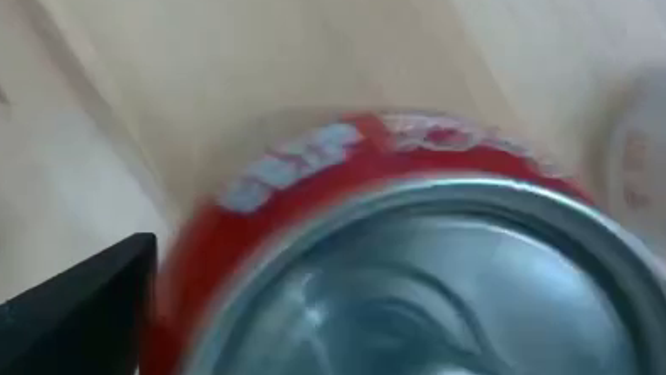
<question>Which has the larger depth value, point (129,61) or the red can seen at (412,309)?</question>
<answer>point (129,61)</answer>
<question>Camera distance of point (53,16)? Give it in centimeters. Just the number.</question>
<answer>15.7</answer>
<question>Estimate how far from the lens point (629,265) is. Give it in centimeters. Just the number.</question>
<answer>7.4</answer>
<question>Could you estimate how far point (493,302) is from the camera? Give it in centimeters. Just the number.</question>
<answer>7.4</answer>
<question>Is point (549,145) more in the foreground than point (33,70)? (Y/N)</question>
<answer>Y</answer>
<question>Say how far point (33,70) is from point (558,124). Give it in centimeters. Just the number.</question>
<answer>26.6</answer>
